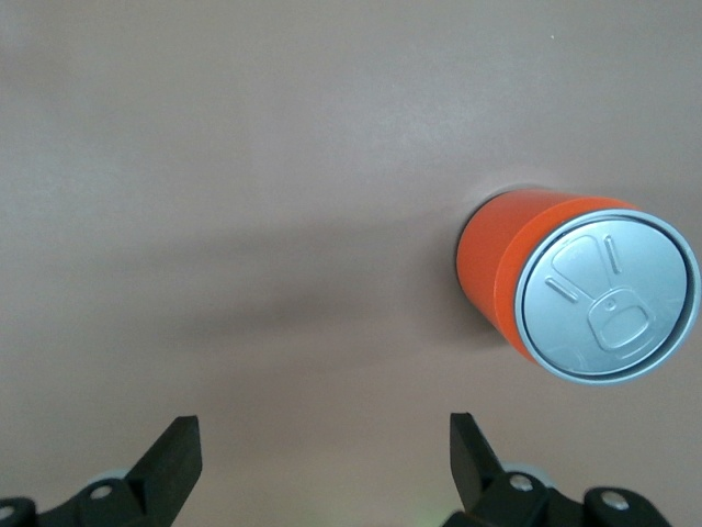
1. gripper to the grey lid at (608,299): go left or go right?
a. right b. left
a
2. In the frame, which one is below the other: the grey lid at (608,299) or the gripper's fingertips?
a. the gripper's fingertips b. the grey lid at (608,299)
a
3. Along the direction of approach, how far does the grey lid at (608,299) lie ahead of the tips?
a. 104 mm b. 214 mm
b
